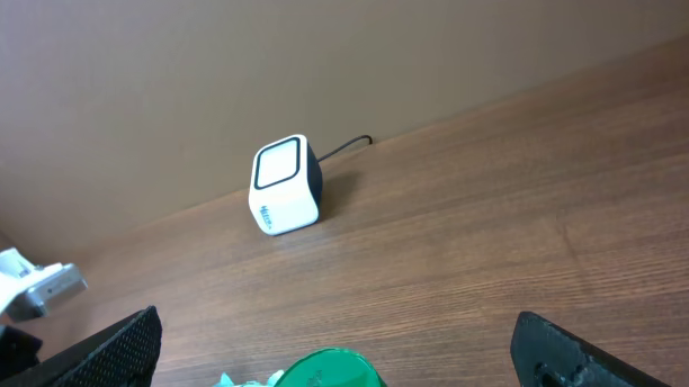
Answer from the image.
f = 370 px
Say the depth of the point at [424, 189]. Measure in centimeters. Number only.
44.3
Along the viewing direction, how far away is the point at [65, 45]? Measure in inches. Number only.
23.3
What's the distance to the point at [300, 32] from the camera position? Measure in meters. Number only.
0.544
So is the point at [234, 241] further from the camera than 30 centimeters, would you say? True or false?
true
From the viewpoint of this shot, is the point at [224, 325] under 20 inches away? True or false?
true
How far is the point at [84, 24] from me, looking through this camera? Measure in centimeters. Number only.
57.1
